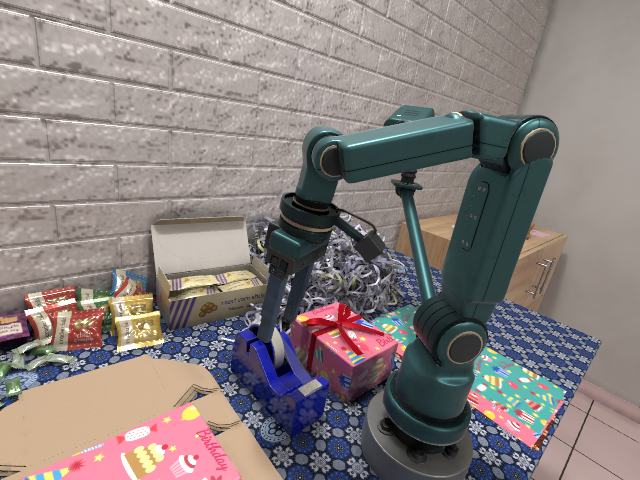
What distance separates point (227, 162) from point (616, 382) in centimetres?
211.8

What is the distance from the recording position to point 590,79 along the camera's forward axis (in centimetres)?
164.5

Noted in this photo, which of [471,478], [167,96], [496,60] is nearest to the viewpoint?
[471,478]

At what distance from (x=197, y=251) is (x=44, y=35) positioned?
1.483 feet

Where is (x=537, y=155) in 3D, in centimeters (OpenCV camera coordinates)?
(21.0, -8.2, 33.2)

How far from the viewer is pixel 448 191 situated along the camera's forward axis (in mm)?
1642

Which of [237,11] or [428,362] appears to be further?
[237,11]

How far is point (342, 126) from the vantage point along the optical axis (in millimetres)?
1030

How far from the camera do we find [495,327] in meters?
0.88

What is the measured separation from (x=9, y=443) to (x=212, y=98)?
65.8 centimetres

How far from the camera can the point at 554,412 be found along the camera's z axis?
61.5 centimetres

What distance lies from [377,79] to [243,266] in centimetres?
70.4

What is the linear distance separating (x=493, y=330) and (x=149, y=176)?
2.876ft

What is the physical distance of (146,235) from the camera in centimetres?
74.6

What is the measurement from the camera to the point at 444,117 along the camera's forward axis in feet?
1.11

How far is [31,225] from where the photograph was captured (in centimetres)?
60.5

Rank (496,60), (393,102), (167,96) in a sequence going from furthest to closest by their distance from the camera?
(496,60) → (393,102) → (167,96)

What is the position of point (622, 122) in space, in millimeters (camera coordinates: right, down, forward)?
(1392, -541, 1582)

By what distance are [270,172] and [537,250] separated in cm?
109.3

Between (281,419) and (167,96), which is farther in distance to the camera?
(167,96)

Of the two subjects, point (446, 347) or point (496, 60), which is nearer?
point (446, 347)

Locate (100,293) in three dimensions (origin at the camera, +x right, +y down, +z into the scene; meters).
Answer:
(-0.449, 0.109, 0.703)

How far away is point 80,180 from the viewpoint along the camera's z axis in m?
0.63
